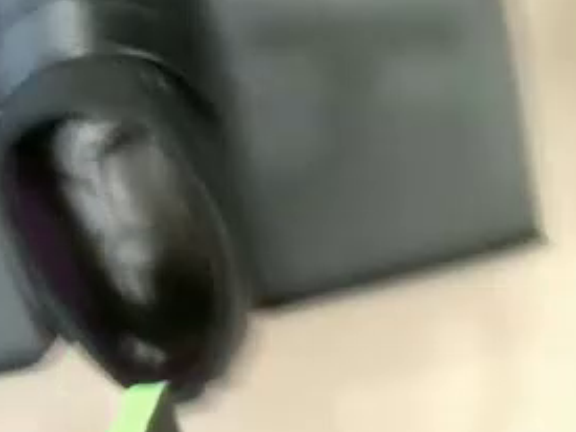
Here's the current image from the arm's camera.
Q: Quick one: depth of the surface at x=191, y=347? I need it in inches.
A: That's 9.4 in.
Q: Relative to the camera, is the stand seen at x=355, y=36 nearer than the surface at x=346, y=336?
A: yes
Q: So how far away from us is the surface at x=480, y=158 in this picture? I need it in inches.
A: The depth is 12.0 in.
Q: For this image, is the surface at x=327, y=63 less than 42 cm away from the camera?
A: yes
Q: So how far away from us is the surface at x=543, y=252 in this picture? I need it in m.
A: That's 0.375 m.
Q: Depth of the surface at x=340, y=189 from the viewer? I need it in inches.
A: About 12.2 in from the camera.
